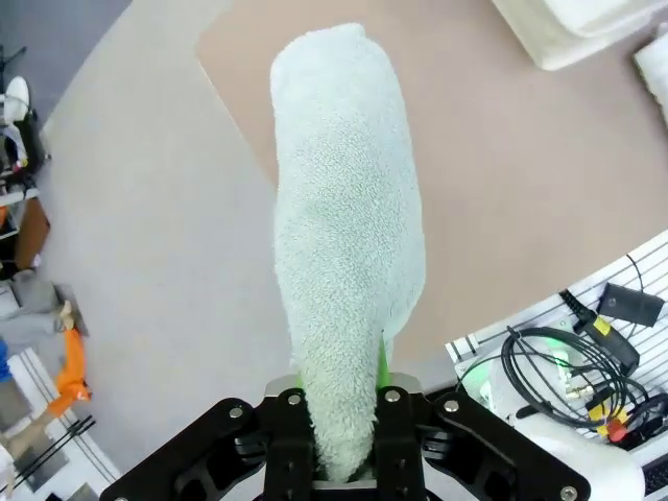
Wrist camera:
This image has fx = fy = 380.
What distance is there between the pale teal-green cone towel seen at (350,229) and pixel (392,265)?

0.023 m

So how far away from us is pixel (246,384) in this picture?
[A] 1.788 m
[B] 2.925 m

A

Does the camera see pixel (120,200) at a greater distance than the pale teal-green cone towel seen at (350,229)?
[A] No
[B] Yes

B

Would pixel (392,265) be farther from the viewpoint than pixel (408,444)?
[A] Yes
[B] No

A

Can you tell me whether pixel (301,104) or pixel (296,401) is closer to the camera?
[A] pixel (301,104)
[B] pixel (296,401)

B

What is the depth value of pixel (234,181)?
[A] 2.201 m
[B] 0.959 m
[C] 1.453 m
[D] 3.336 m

C

